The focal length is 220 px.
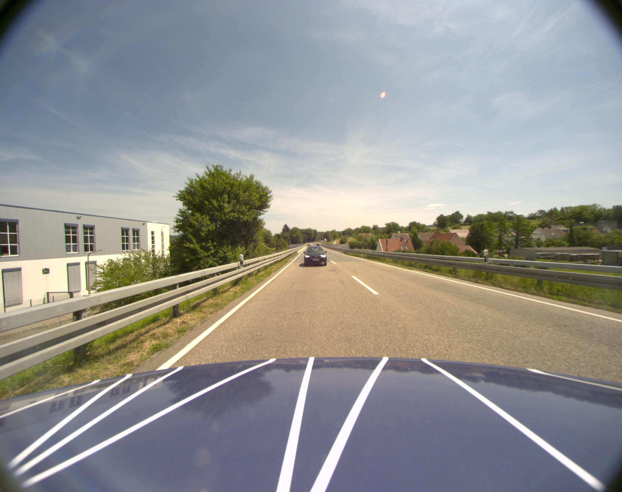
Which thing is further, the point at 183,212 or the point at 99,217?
the point at 99,217

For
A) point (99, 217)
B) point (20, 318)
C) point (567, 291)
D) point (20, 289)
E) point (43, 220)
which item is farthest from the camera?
point (99, 217)

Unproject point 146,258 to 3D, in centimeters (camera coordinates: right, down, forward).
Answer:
(-1319, 82, 1734)

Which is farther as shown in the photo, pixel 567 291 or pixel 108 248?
pixel 108 248

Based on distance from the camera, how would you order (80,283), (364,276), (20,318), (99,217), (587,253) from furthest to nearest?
(587,253)
(99,217)
(80,283)
(20,318)
(364,276)

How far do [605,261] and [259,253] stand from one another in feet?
298

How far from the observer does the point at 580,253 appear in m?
66.3

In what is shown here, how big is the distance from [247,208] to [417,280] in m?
15.2

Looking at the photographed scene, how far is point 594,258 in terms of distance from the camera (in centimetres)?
6661

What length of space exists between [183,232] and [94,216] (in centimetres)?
4168

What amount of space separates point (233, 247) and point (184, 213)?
490cm

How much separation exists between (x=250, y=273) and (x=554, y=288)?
35.1 ft

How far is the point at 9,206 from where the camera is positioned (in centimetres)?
3109

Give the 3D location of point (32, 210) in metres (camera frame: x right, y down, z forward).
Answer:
(-43.08, -5.78, 33.65)

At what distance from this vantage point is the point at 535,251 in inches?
3099

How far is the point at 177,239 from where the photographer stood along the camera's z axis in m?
18.3

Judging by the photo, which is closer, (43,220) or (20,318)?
(20,318)

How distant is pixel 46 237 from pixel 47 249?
1.88 metres

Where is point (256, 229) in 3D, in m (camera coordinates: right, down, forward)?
(-6.35, -2.20, 24.92)

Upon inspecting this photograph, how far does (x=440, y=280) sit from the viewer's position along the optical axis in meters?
9.84

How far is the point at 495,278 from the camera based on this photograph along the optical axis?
8.63m

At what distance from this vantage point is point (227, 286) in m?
7.09

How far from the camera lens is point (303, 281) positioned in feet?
33.1
